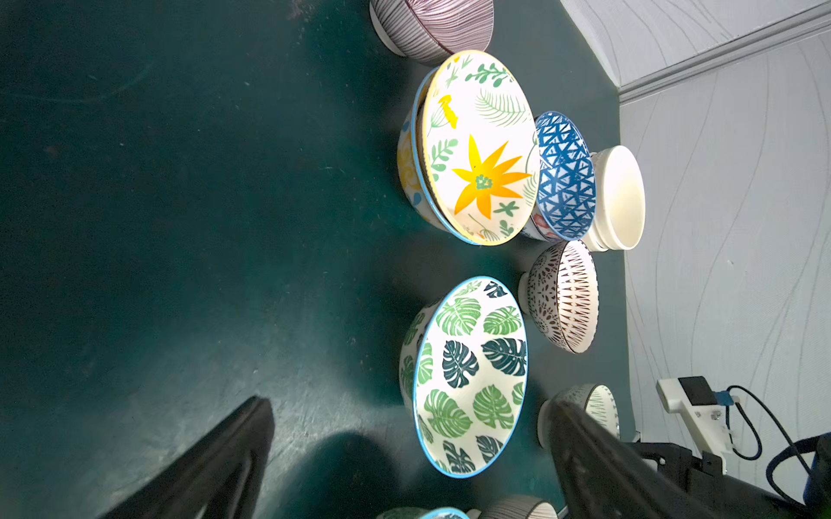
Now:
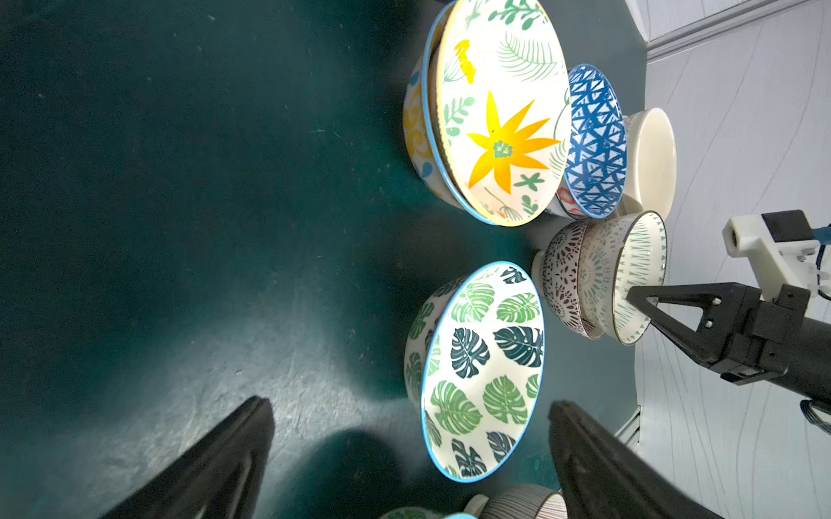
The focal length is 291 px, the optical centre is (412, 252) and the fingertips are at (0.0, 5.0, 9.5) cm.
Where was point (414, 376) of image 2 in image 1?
[407, 376]
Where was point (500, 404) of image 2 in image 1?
[488, 411]
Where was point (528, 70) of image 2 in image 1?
[501, 117]
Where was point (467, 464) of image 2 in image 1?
[457, 462]
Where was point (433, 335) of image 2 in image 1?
[423, 338]
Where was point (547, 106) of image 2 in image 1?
[519, 146]
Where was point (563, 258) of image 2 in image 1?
[543, 278]
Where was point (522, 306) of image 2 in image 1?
[505, 319]
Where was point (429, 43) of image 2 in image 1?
[417, 98]
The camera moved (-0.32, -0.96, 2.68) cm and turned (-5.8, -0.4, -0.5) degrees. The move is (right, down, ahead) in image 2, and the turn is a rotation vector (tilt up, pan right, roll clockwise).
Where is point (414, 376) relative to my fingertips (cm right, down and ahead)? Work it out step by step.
In image 1: (407, 376)
Lens distortion: small
Corrected for the turn = (407, 376) rotated by (5.8, 0.4, 0.5) degrees = (408, 342)
Parallax in y = 342 − 376 = -34 px
Pixels from centre = 342 − 252 = 90 px
Depth = (focal length × move down − pixels from centre × move ahead) / parallax = (291 × (-0.96) − 90 × 2.68) / (-34) = (-279.36 − 241.2) / (-34) = -520.56 / (-34) = 15.3 cm
Right of the camera ≈ 0.1 cm
Down from the camera ≈ 6.1 cm
Offset = (right, down, depth) − fingertips = (0.1, 6.1, 15.3) − (0.0, 5.0, 9.5) = (0.1, 1.1, 5.8) cm
Between the fingers? no
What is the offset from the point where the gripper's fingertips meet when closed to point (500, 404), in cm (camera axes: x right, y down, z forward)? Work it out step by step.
In image 1: (488, 411)
Lens distortion: small
Corrected for the turn = (488, 411) rotated by (5.8, 0.4, 0.5) degrees = (485, 375)
Parallax in y = 375 − 404 = -29 px
Pixels from centre = 375 − 252 = 123 px
Depth = (focal length × move down − pixels from centre × move ahead) / parallax = (291 × (-0.96) − 123 × 2.68) / (-29) = (-279.36 − 329.64) / (-29) = -609 / (-29) = 21.0 cm
Right of the camera ≈ 6.3 cm
Down from the camera ≈ 10.3 cm
Offset = (right, down, depth) − fingertips = (6.3, 10.3, 21.0) − (0.0, 5.0, 9.5) = (6.3, 5.3, 11.5) cm
Between the fingers? no
